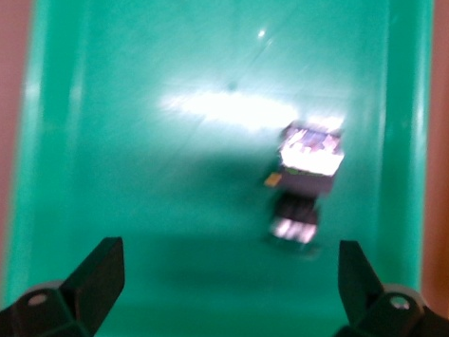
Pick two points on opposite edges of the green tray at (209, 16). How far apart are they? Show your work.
Real size: about 24.8 cm
Edge pixels: (24, 102), (426, 119)
Apparent size = sqrt((426 - 24)^2 + (119 - 102)^2) = 402 px
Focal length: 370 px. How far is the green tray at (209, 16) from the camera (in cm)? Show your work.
Distance = focal length * real size / apparent size = 370 * 24.8 / 402 = 22.8 cm
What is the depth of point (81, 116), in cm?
24.7
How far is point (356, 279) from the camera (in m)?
0.121
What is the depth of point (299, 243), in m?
0.245
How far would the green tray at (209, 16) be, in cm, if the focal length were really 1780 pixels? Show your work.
Distance = focal length * real size / apparent size = 1780 * 24.8 / 402 = 109.8 cm
